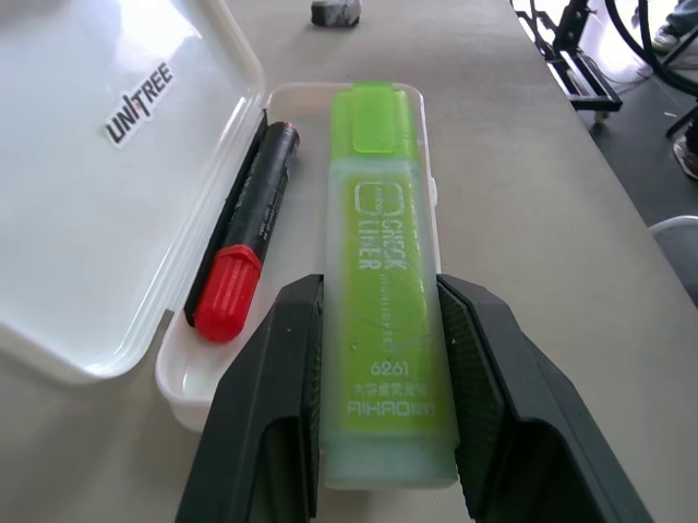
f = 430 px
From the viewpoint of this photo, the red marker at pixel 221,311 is 15 centimetres away.
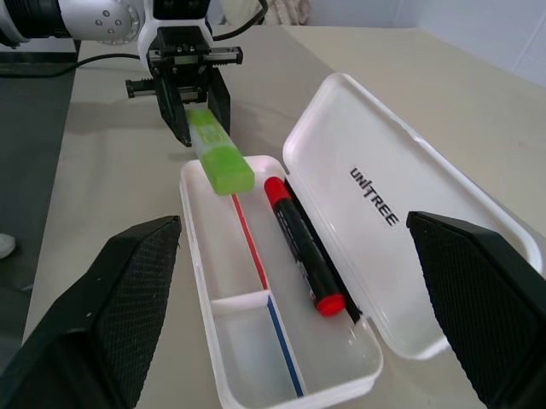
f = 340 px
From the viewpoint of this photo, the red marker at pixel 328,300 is 20 centimetres away.
